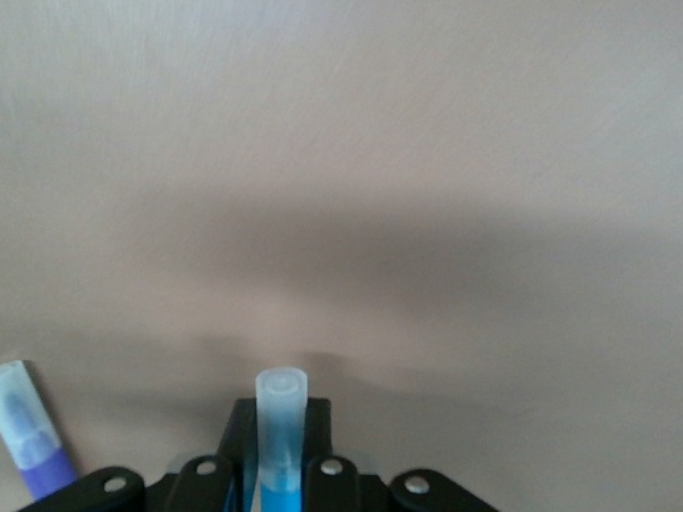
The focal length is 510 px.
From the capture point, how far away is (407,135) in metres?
0.167

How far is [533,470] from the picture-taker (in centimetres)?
20.3

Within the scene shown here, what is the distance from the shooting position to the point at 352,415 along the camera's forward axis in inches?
7.55

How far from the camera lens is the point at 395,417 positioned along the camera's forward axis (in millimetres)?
193

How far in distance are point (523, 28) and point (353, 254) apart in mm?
90

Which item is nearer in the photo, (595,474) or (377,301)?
(377,301)

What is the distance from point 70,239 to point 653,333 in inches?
8.25

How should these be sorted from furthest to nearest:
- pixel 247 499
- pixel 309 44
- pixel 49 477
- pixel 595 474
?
pixel 595 474
pixel 49 477
pixel 309 44
pixel 247 499

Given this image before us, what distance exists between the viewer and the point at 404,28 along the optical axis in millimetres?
159

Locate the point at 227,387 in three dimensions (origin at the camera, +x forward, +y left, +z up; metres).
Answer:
(0.186, 0.042, -0.048)

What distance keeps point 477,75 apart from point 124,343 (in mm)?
151

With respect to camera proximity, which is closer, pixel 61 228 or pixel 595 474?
pixel 61 228

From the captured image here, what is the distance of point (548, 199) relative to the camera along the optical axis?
176 millimetres

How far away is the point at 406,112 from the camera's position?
16.5 centimetres

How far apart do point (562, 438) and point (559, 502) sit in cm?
2.9

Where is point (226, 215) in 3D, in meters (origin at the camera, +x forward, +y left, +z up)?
(0.170, 0.039, 0.014)

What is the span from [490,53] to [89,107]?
129mm

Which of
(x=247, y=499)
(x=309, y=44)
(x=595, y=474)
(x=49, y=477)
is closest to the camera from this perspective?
(x=247, y=499)

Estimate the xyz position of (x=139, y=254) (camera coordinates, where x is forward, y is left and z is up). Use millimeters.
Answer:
(171, 69, 1)

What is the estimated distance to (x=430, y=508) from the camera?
10.4cm

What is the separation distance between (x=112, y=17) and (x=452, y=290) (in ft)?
0.466

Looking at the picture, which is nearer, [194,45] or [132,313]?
[194,45]

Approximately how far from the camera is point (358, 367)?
0.187m
